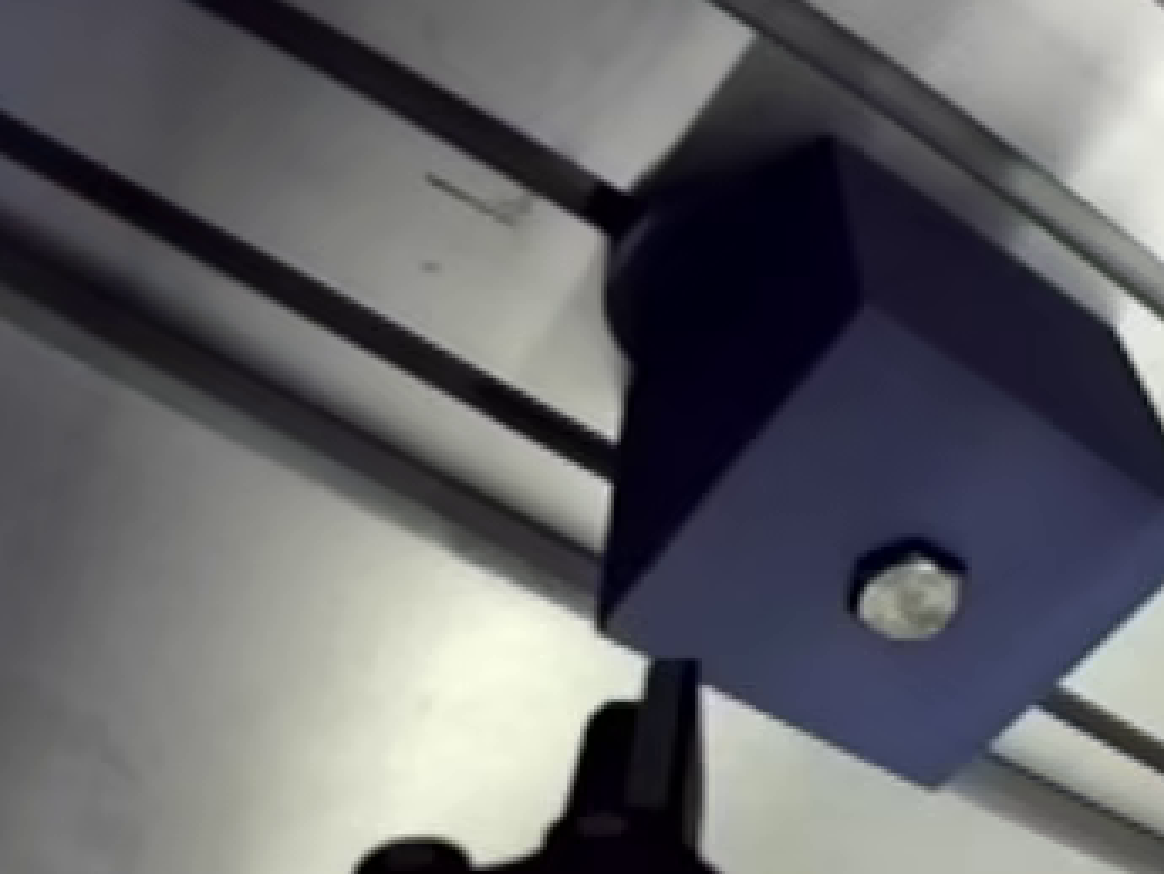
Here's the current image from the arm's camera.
For the bolt at (909,575) to come late in a sideways sweep across the picture, which side should the sweep start on, left or right? -> left
To back away from the blue block at (885,399), should the gripper move toward the left or right side of the image? -> left
If someone subtracted the length of the bolt at (909,575) from the length of the blue block at (885,399) and got a negative number, did they make an error? -> yes
